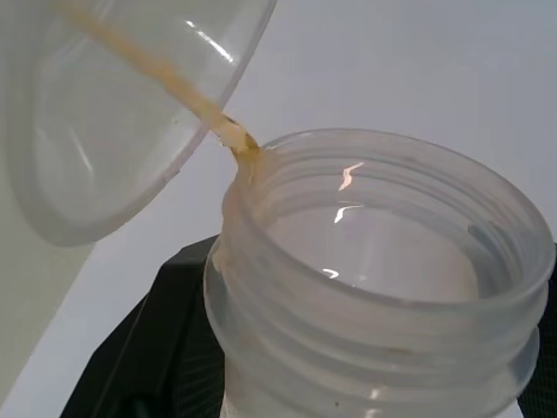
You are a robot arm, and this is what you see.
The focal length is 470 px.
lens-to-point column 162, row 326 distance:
6.8 centimetres.
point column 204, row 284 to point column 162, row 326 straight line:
0.9 centimetres.
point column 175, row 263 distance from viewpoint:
7.5 centimetres.
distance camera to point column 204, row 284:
6.7 centimetres.
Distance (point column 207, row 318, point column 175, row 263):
1.2 centimetres.
